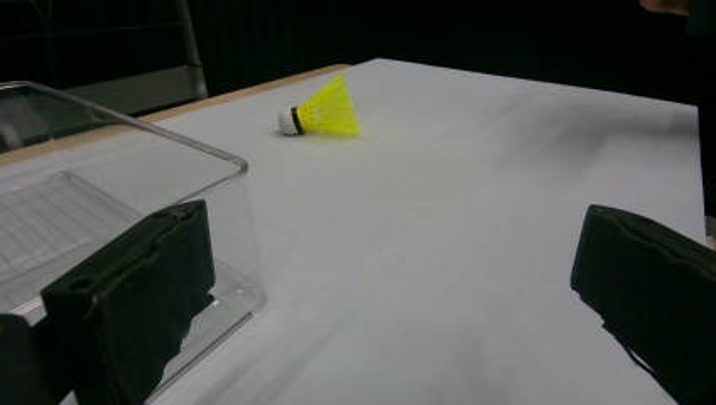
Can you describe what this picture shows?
A yellow shuttlecock with a white tip lies on a white-covered table near a clear plastic container, with two dark gripper fingers in the foreground.

At what distance from the camera does the spot at column 667, row 262 appear, in mm?
66

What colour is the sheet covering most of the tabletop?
The sheet covering the tabletop is white.

Estimate, in the real 3D scene, the distance from the shuttlecock at column 323, row 110 to the spot at column 169, row 243. Give it in mm.
324

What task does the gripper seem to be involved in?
Probably picking up the shuttlecock, perhaps to put it in the clear container

